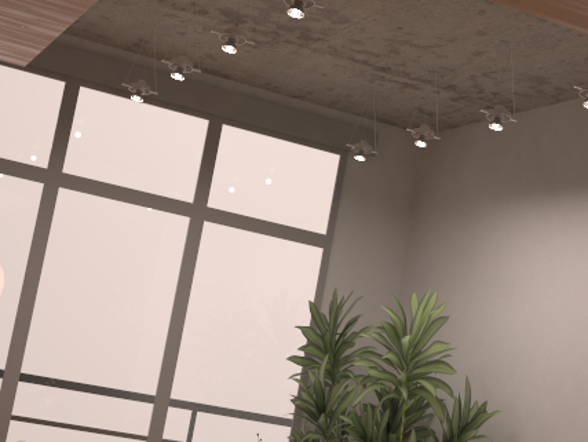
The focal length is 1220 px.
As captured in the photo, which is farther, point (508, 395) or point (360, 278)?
point (360, 278)

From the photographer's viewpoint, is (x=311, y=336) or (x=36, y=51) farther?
(x=311, y=336)

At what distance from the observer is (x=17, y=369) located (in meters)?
7.79

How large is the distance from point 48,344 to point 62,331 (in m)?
0.13

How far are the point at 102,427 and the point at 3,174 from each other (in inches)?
69.9

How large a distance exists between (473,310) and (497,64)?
5.80 feet

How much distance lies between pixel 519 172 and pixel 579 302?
1175mm

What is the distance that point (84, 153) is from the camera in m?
8.05

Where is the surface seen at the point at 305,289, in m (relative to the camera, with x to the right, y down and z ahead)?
(0.08, 0.49, 8.61)

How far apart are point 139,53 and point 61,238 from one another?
1.36 m

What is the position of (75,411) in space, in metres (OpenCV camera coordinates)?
(-1.43, 1.24, 7.93)

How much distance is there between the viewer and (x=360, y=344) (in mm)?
8762

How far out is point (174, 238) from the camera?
826cm

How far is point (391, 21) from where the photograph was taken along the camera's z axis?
6.52 meters

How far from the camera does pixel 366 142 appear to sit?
796cm

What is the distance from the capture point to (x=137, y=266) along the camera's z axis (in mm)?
8146

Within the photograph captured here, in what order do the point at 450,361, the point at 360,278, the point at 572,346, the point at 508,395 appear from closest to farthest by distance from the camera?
the point at 572,346 → the point at 508,395 → the point at 450,361 → the point at 360,278

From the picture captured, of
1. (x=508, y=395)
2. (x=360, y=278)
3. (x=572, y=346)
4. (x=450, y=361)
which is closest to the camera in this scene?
(x=572, y=346)

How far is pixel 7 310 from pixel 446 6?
3515 millimetres

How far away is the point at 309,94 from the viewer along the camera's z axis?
333 inches

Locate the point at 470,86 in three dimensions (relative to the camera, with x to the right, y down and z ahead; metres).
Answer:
(1.09, -0.83, 7.50)

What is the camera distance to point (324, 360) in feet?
25.6

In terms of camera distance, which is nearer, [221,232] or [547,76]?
[547,76]
